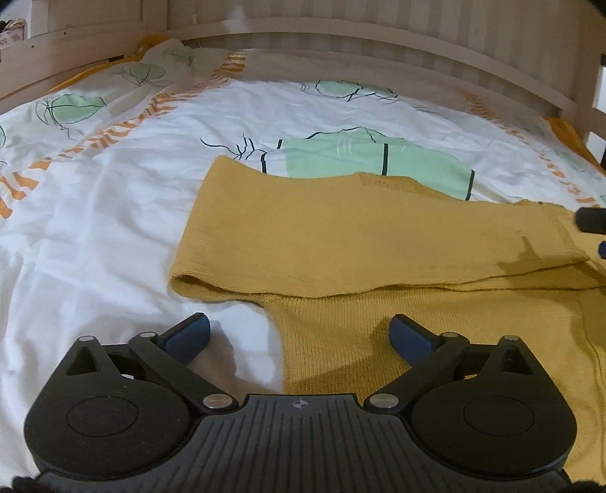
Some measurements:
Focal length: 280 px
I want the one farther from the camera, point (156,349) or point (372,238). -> point (372,238)
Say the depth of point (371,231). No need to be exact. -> ~17cm
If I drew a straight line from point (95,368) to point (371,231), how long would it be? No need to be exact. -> ~16cm
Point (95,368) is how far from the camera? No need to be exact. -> ~7cm
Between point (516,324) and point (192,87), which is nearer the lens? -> point (516,324)
